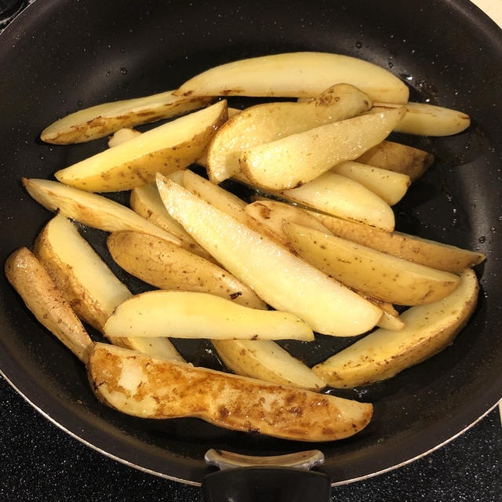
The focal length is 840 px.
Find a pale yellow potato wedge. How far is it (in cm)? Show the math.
Position in the image: (219, 398)
Edge pixels: (89, 372), (365, 426)
Apparent span = sqrt((365 - 89)**2 + (426 - 372)**2) = 281 px
Real span ~ 12.4 cm
Depth = focal length * real span / apparent span = 840 * 12.4 / 281 = 37.1 cm
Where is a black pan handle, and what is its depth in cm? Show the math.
Position in the image: (265, 478)
Edge pixels: (204, 478), (329, 481)
Apparent span = sqrt((329 - 204)**2 + (481 - 478)**2) = 125 px
Real span ~ 5.1 cm
Depth = focal length * real span / apparent span = 840 * 5.1 / 125 = 34.3 cm
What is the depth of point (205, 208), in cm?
38.3
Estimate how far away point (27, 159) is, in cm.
42.4
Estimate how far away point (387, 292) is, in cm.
38.6
